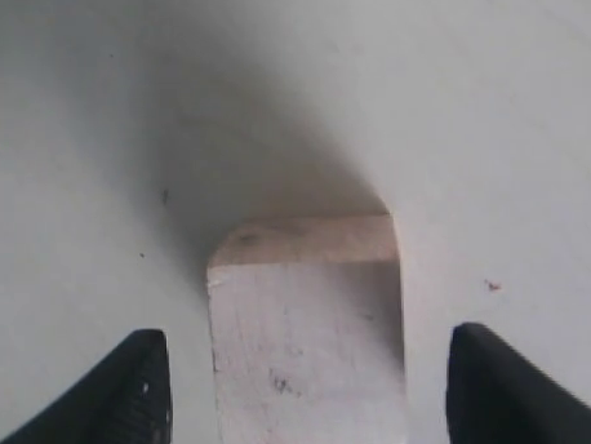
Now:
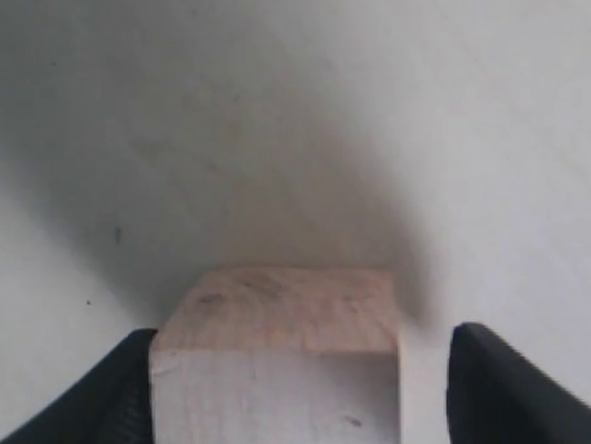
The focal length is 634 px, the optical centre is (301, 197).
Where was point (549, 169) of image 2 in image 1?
[518, 126]
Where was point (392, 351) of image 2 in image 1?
[395, 259]
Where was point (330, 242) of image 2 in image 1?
[341, 194]
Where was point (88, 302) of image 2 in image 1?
[140, 255]
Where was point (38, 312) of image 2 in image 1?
[98, 266]
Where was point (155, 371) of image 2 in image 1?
[212, 284]
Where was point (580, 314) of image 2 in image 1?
[549, 245]
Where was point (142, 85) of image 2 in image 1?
[183, 71]
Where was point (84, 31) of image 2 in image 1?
[134, 28]
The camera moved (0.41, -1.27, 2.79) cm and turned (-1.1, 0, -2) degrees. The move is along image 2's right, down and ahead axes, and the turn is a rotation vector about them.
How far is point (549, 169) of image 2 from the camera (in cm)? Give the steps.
Match in image 1: (518, 126)
Lens distortion: small
Corrected for the turn = (518, 126) rotated by (1.1, 0, 2) degrees = (521, 121)
Parallax in y = 121 - 169 = -48 px
Pixels from centre = 121 - 197 = -76 px
Depth = (focal length * move down - pixels from centre * move ahead) / parallax = (634 * (-1.27) - (-76) * 2.79) / (-48) = (-805.18 - (-212.04)) / (-48) = -593.14 / (-48) = 12.4 cm
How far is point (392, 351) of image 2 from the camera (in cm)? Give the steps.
Match in image 1: (395, 259)
Lens distortion: small
Corrected for the turn = (395, 259) rotated by (1.1, 0, 2) degrees = (393, 250)
Parallax in y = 250 - 351 = -101 px
Pixels from centre = 250 - 197 = 53 px
Depth = (focal length * move down - pixels from centre * move ahead) / parallax = (634 * (-1.27) - 53 * 2.79) / (-101) = (-805.18 - 147.87) / (-101) = -953.05 / (-101) = 9.4 cm
